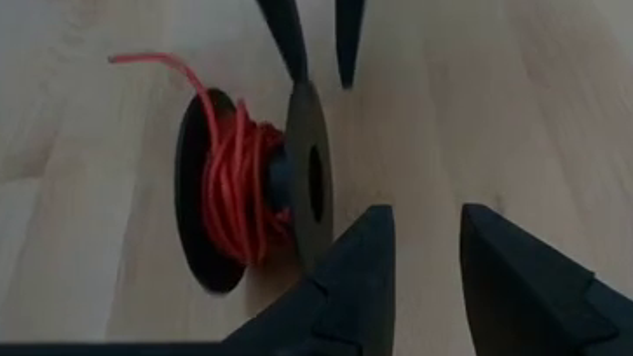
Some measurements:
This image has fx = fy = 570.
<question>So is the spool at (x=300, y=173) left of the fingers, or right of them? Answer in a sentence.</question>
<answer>The spool at (x=300, y=173) lies to the gripper's left.</answer>
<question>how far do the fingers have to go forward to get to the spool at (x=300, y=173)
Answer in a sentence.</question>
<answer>For the fingertips to be even with the spool at (x=300, y=173), the arm must advance 0.068 meters.</answer>
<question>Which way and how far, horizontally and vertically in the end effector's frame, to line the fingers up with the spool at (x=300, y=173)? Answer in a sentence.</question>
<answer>To line the gripper up with the spool at (x=300, y=173) in its own frame, it should move 0.034 meters left and 0.020 meters down.</answer>
